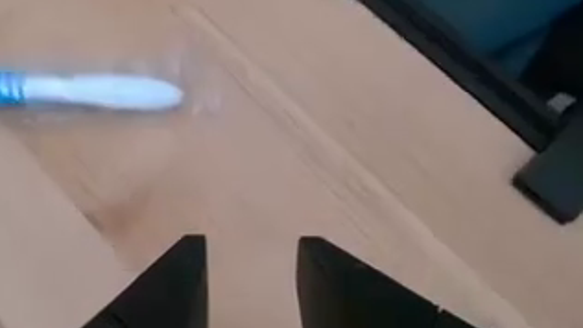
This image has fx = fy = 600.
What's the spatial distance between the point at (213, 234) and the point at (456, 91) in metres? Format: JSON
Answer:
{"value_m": 0.119}
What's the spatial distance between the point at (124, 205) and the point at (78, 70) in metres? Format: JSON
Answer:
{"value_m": 0.061}
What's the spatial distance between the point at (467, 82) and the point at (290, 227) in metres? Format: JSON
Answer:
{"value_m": 0.100}
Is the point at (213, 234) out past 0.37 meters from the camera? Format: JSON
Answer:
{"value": false}
